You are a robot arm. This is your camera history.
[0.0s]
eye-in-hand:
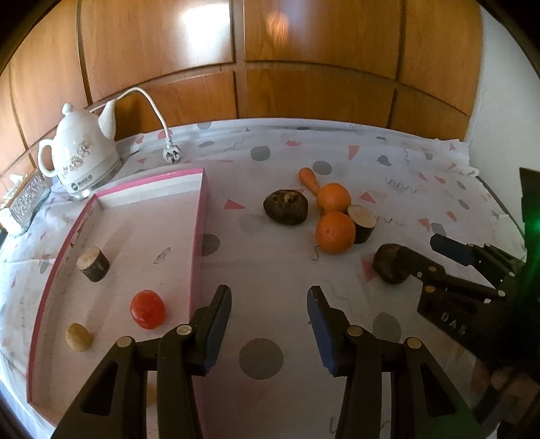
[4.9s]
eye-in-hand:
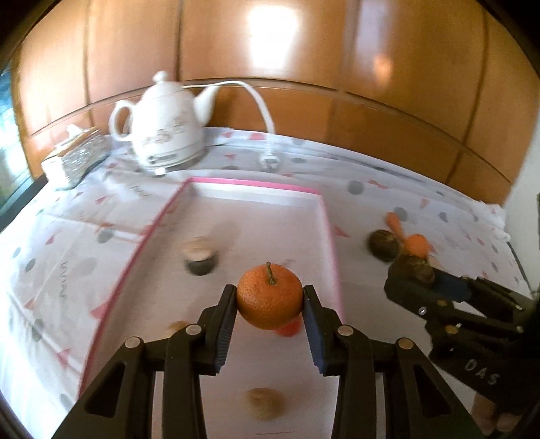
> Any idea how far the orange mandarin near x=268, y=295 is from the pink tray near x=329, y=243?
Estimated: 0.118m.
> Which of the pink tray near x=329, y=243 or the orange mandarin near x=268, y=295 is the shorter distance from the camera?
Pretty sure it's the orange mandarin.
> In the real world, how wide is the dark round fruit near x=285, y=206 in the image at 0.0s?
It measures about 0.047m.
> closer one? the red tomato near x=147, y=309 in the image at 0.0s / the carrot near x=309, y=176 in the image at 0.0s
The red tomato is nearer the lens.
